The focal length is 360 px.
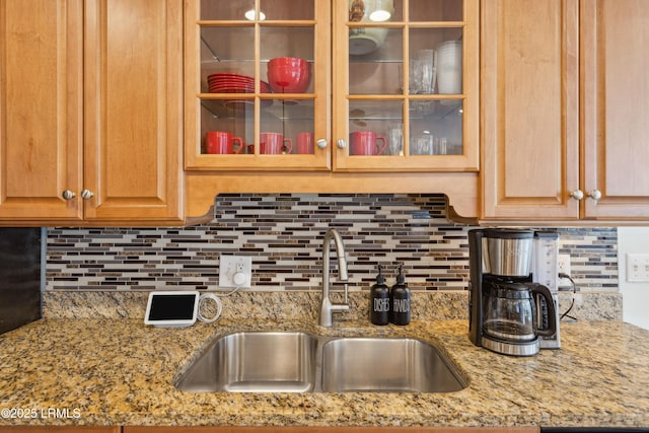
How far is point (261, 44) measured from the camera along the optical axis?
1.17 meters

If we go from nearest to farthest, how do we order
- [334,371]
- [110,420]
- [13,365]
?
1. [110,420]
2. [13,365]
3. [334,371]

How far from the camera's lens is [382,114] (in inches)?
46.0

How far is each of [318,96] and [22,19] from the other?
37.7 inches

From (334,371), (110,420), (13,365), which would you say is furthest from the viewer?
(334,371)

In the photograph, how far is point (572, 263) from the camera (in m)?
1.44

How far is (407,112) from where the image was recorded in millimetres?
1162

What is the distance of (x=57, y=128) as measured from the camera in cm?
114

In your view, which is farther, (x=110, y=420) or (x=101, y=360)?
(x=101, y=360)

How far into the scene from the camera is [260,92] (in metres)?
1.17

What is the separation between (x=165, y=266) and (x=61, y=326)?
42cm

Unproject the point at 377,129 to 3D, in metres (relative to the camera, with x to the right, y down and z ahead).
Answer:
(0.17, -0.28, 1.17)

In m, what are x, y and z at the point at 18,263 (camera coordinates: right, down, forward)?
(-1.12, 0.17, 1.32)

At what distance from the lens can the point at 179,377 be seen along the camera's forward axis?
1014 millimetres

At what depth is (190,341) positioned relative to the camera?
1210 mm

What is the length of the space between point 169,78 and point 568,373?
1425 mm

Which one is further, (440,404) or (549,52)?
(549,52)

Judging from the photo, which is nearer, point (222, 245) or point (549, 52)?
point (549, 52)

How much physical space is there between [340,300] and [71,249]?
1.10m

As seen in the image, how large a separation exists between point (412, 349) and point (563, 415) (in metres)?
0.55

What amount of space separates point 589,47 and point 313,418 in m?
1.33

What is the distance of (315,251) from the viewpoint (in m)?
1.45

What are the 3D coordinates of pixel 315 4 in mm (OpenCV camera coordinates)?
(-27, -670, 1141)
